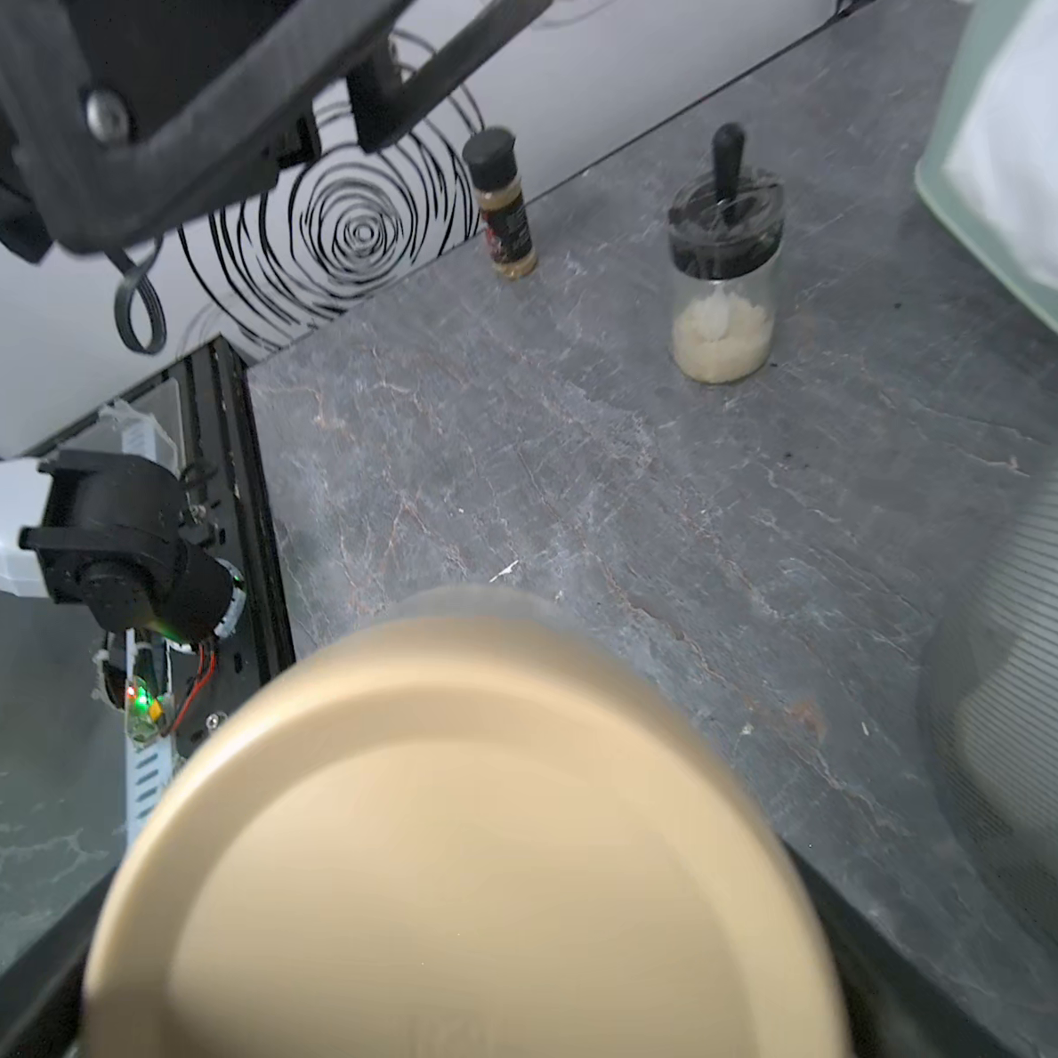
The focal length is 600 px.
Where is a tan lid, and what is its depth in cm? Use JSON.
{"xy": [453, 855], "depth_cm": 6.3}
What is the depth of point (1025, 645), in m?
0.179
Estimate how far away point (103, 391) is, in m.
0.650
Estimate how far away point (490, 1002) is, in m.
0.063
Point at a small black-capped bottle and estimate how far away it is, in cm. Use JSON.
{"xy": [488, 151], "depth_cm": 45.2}
